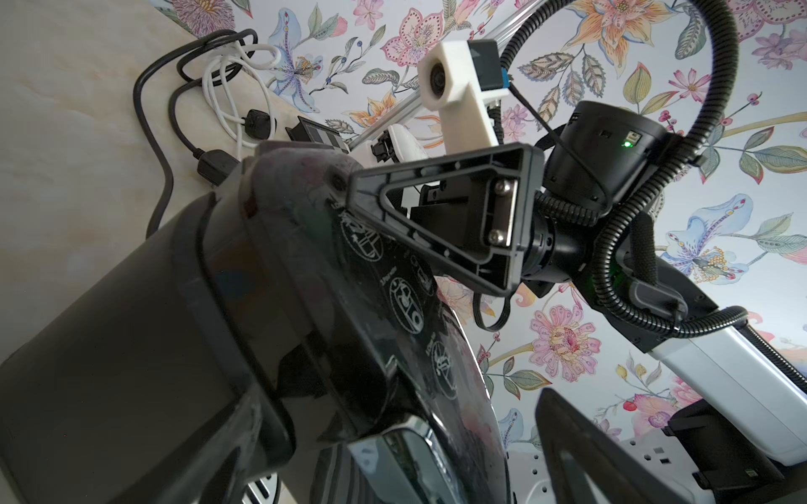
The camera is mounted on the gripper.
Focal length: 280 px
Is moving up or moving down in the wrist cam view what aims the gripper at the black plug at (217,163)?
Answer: Up
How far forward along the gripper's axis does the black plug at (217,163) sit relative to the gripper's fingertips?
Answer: 27.3 centimeters
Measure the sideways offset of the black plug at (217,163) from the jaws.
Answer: Left: 21.3 centimeters
